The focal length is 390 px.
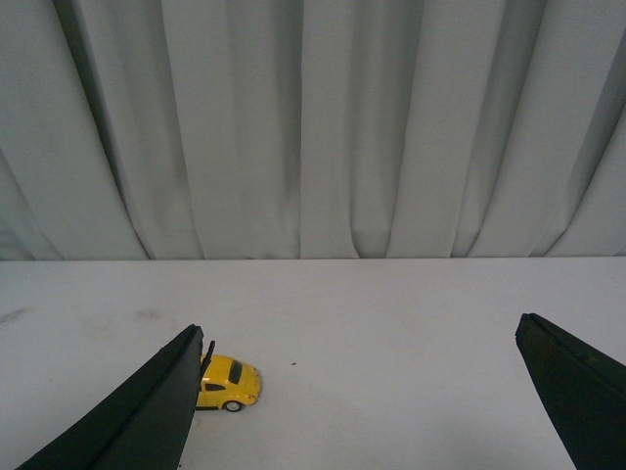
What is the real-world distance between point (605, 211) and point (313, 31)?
1.493 feet

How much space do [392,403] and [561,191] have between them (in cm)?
34.8

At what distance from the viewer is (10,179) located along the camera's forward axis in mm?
503

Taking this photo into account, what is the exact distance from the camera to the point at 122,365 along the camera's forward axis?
41.8 cm

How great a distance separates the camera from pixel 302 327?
467 millimetres

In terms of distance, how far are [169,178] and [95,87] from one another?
130 millimetres

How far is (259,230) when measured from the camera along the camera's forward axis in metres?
0.549

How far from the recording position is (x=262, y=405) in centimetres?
37.4

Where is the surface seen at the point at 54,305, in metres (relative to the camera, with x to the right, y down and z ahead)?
(-0.339, 0.085, 0.505)

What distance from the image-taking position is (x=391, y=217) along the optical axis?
540mm

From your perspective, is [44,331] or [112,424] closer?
[112,424]

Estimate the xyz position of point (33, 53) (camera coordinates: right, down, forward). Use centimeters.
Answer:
(-29.5, -19.6, 40.7)

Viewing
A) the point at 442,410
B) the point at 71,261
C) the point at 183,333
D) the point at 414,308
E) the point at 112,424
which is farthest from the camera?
the point at 71,261

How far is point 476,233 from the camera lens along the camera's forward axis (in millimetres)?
556

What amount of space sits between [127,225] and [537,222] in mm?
572

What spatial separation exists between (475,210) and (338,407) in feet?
1.055

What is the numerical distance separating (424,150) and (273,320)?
0.273 metres

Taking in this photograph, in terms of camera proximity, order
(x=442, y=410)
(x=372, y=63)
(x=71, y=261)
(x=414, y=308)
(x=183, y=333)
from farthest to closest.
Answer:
1. (x=71, y=261)
2. (x=414, y=308)
3. (x=372, y=63)
4. (x=442, y=410)
5. (x=183, y=333)

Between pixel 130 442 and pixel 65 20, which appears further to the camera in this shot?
pixel 65 20

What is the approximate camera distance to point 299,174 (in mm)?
500

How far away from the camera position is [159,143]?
0.474m

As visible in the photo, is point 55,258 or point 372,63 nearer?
point 372,63

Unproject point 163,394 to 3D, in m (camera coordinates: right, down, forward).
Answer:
(-0.030, 0.031, 0.078)
